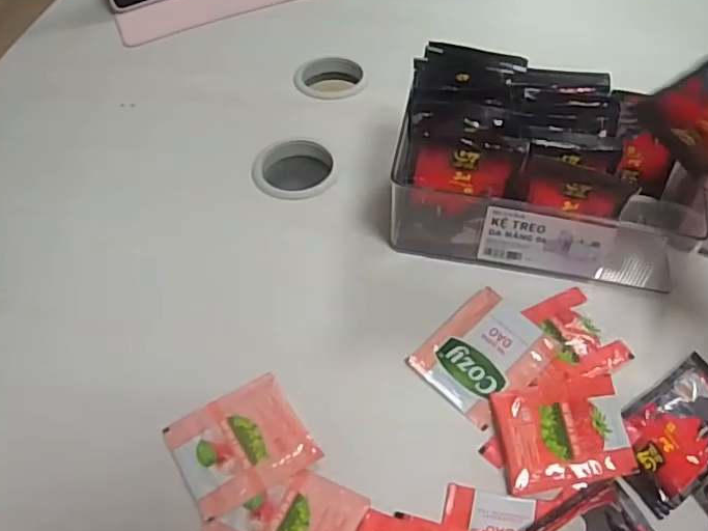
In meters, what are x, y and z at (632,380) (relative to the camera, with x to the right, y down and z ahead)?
(0.171, 0.070, 0.362)

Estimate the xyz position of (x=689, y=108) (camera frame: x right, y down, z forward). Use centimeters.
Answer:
(18.3, -9.1, 31.1)

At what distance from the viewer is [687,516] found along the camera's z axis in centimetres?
31.1

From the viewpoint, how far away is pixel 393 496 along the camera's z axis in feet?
1.08

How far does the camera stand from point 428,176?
1.266ft

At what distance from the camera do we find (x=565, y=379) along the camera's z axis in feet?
1.20

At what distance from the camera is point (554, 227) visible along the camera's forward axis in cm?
38.8

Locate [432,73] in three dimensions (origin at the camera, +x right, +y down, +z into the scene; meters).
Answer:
(0.050, -0.130, 0.413)

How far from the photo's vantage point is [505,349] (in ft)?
1.24

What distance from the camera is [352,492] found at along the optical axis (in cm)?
33.3

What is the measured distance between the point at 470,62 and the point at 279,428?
0.870ft

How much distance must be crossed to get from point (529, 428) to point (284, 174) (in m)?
0.27

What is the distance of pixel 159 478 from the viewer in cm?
33.7

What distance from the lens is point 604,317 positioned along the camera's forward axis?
39.7 cm
